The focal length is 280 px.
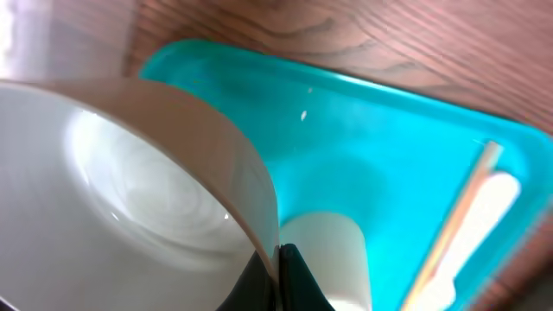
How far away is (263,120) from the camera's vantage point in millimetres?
210

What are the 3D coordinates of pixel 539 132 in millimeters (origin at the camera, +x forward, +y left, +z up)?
(191, -180, 16)

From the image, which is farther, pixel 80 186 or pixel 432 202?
pixel 432 202

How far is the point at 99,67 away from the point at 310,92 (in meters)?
0.157

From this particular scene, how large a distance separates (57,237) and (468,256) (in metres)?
0.291

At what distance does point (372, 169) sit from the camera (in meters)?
0.219

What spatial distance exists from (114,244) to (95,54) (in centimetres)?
15.0

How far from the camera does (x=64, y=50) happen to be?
0.204m

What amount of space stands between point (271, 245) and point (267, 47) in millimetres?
150

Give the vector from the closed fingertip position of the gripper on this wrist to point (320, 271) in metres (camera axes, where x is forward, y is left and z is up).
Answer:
(0.093, -0.030, -0.044)

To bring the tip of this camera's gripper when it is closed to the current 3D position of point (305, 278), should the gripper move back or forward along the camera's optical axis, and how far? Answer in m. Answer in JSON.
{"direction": "back", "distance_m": 0.028}

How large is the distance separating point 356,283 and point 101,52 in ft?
0.795

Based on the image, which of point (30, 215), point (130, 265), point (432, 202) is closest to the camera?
point (30, 215)

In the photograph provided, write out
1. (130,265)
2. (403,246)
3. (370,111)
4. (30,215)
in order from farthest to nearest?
(403,246) > (370,111) > (130,265) > (30,215)

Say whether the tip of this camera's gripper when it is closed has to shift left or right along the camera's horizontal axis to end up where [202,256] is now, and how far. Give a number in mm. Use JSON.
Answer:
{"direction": "left", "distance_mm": 35}

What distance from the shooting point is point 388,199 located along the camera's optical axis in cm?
22.8

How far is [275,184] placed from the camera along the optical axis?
232mm

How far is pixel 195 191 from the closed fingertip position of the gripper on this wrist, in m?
0.047

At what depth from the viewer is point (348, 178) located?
0.224 m

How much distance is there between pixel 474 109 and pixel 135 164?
0.215m

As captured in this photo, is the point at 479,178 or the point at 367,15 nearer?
the point at 367,15

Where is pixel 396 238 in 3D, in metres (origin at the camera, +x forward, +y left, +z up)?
(0.243, -0.103, -0.071)

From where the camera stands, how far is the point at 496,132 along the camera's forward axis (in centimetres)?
19.5

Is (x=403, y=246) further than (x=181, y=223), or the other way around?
(x=403, y=246)

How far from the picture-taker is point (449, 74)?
0.615 feet

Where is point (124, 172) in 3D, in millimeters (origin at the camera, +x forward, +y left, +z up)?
(119, 65, -7)

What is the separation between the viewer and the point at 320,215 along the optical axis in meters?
0.236
